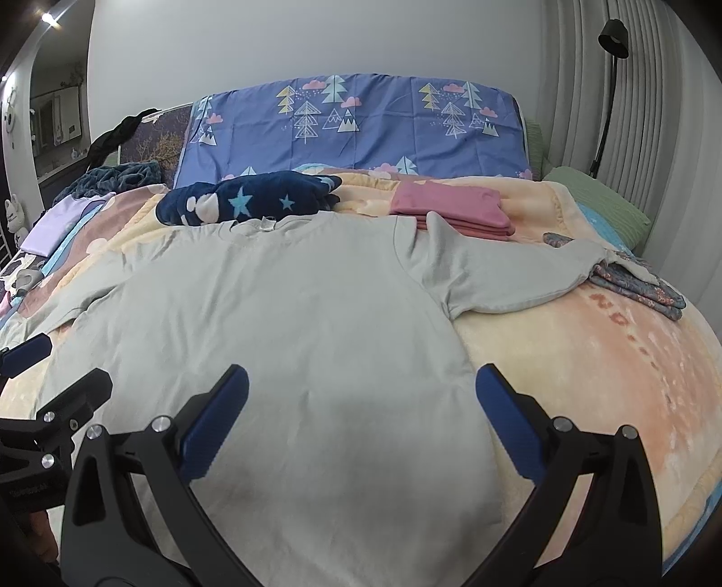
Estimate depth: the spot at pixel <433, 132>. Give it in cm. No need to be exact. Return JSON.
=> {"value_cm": 98}
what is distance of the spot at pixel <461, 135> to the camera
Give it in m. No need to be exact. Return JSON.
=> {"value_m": 0.97}
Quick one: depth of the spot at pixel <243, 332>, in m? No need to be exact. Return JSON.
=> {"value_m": 0.24}
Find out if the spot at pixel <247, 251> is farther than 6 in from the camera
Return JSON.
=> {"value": true}
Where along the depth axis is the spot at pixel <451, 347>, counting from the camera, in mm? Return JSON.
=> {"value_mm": 212}
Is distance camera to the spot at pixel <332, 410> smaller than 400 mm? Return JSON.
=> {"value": true}
